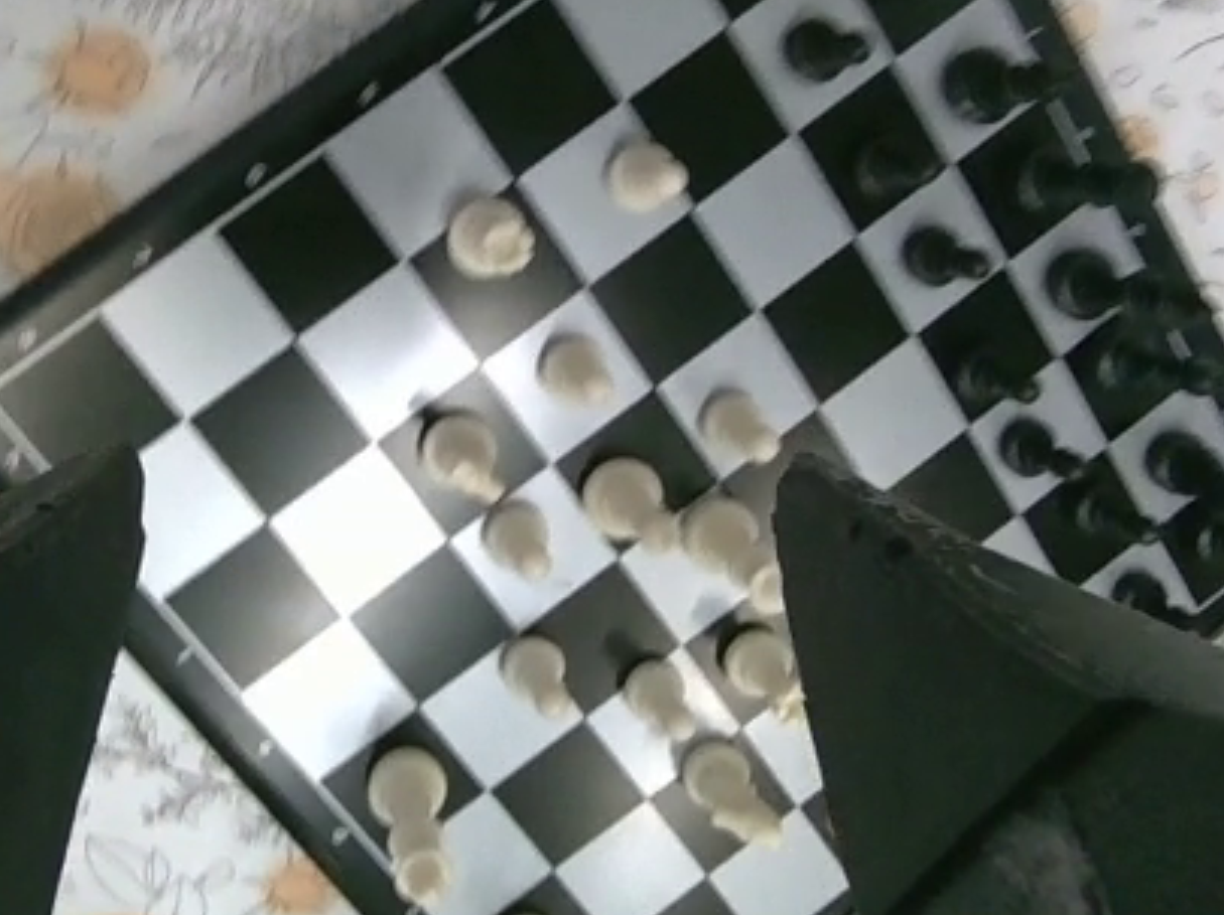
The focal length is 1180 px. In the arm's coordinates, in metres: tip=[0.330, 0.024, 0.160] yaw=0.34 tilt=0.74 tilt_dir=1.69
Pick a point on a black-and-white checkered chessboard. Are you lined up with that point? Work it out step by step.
Black-and-white checkered chessboard: pixel (270, 324)
Going straight down, the gripper lands at: (347, 317)
Gap right in the picture ≈ -0.018 m
Gap up in the picture ≈ -0.002 m
Picture right, in the arm's axes = (cos(yaw), sin(yaw)) = (cos(0.34), sin(0.34)) = (0.943, 0.333)
Picture up, in the arm's axes = (-sin(yaw), cos(yaw)) = (-0.333, 0.943)
Move = gap right × picture right + gap up × picture up = -0.018 × (0.943, 0.333) + (-0.002) × (-0.333, 0.943) = (-0.016, -0.008) m
Target = tip + move = (0.330, 0.024) + (-0.016, -0.008) = (0.314, 0.016) m
Distance to move = √((-0.016)² + (-0.008)²) = 0.018 m
Lined up (within 0.02 m)? 0.018 < 0.02, so yes
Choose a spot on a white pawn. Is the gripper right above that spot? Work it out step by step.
White pawn: pixel (406, 783)
Going straight down, the gripper lands at: (347, 317)
Gap right in the picture ≈ 0.014 m
Gap up in the picture ≈ -0.116 m
Picture right, in the arm's axes = (cos(yaw), sin(yaw)) = (cos(0.34), sin(0.34)) = (0.943, 0.333)
Picture up, in the arm's axes = (-sin(yaw), cos(yaw)) = (-0.333, 0.943)
Move = gap right × picture right + gap up × picture up = 0.014 × (0.943, 0.333) + (-0.116) × (-0.333, 0.943) = (0.052, -0.105) m
Target = tip + move = (0.330, 0.024) + (0.052, -0.105) = (0.382, -0.081) m
Distance to move = √(0.052² + (-0.105)²) = 0.117 m
Lined up (within 0.02 m)? 0.117 ≥ 0.02, so no
